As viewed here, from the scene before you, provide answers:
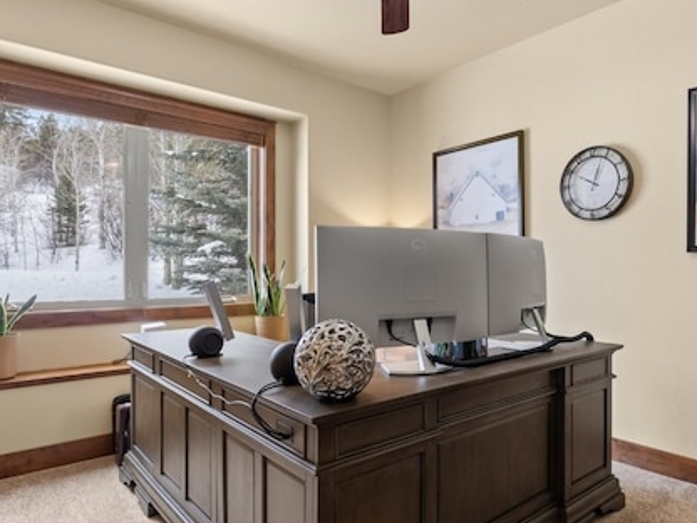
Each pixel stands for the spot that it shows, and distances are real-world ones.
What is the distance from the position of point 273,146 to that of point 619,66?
2.69m

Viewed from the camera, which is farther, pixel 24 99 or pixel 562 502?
pixel 24 99

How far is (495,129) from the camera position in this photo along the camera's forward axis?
3.65 meters

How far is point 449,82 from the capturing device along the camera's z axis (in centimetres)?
405

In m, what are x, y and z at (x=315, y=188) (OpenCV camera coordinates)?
(-0.25, -0.61, 4.30)

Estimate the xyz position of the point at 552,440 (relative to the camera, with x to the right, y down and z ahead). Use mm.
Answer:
(865, 756, 2032)

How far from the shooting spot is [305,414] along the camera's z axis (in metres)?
1.31

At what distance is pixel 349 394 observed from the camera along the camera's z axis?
1378 mm

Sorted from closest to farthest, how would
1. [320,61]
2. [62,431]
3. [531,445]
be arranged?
[531,445]
[62,431]
[320,61]

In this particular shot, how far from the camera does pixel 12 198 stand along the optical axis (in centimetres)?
336

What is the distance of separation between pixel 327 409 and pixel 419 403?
0.34 meters

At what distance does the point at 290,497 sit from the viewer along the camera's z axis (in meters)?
1.43

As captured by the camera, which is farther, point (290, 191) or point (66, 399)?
point (290, 191)

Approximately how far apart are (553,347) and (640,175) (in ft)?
4.31

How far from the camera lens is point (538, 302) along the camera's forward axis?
2175mm

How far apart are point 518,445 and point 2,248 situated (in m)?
3.15

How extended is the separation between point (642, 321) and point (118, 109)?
363 centimetres

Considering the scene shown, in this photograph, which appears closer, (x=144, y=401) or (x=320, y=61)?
(x=144, y=401)

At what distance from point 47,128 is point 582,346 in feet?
11.3

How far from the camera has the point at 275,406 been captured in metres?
1.45

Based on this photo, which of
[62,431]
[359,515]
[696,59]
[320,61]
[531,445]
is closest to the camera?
[359,515]

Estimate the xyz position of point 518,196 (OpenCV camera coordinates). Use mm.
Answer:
(1208, -453, 3440)

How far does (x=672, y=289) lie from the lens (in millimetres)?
2595
